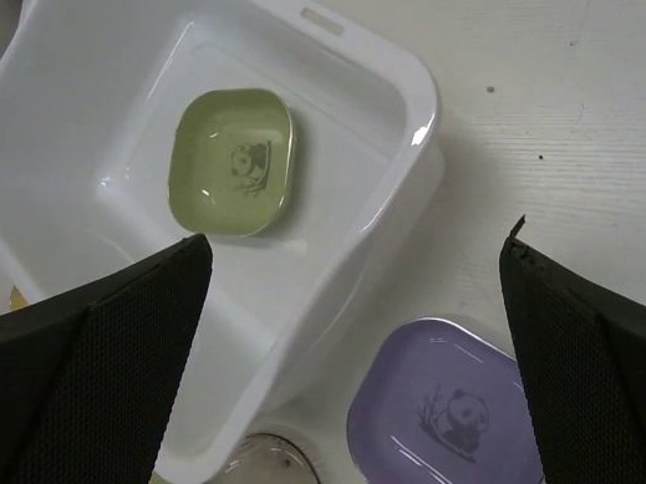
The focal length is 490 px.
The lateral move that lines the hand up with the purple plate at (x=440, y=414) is 0.059 m to the right.
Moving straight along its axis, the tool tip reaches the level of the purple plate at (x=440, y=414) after 0.027 m.
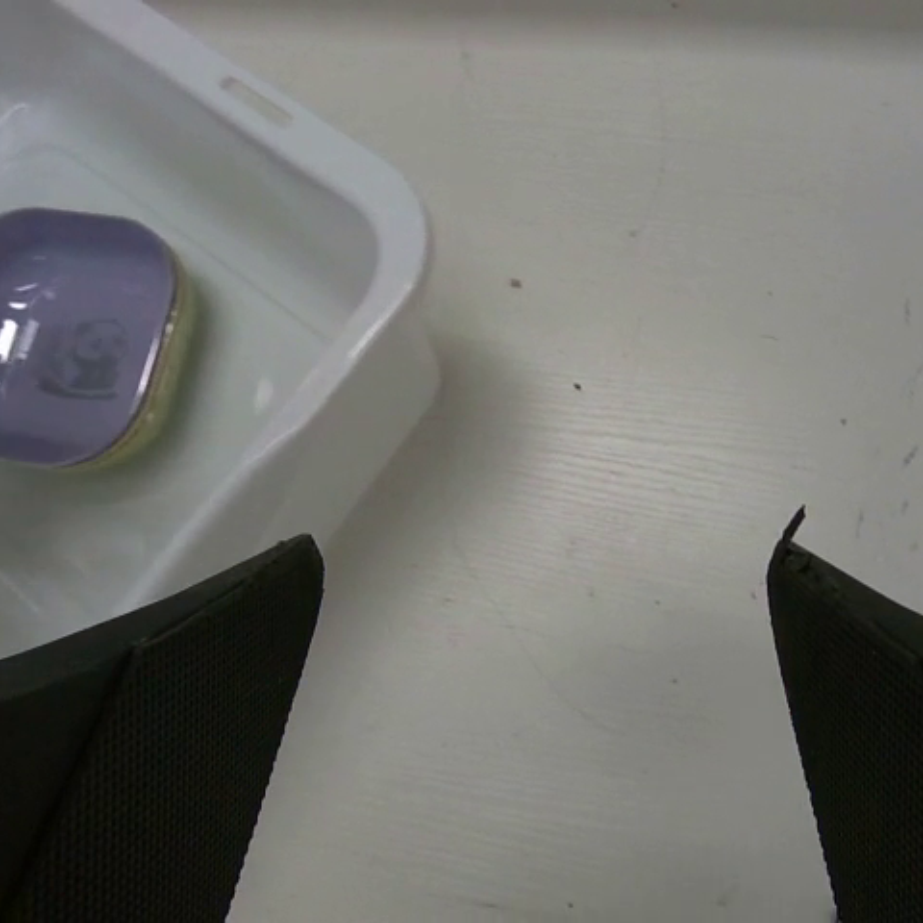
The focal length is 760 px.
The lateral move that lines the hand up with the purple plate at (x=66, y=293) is 0.294 m to the left.
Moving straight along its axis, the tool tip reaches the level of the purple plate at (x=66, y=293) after 0.276 m.
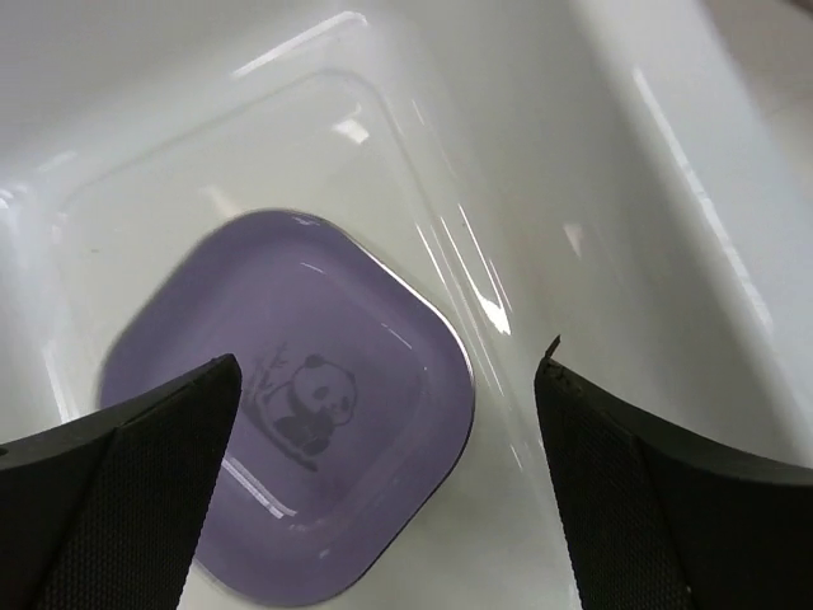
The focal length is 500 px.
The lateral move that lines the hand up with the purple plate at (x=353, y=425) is 0.018 m to the left.
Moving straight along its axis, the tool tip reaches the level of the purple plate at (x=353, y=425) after 0.023 m.
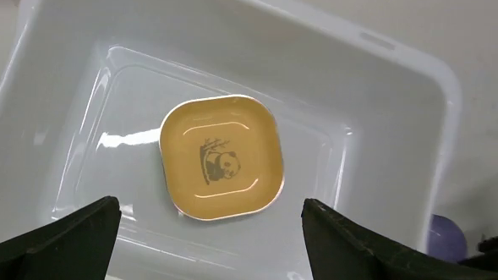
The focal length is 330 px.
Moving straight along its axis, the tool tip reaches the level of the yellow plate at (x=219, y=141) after 0.212 m.
